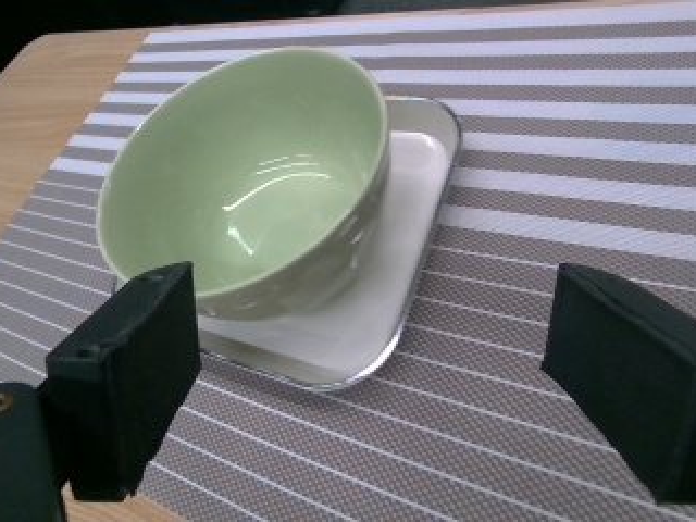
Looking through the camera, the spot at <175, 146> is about 22 cm away.
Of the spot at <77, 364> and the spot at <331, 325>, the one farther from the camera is the spot at <331, 325>.
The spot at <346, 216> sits 15 cm from the camera.
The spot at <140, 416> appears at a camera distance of 7 cm.
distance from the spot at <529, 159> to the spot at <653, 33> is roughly 10 cm
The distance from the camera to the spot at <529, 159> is 22 cm.
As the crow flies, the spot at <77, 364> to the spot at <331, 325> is 15 cm.
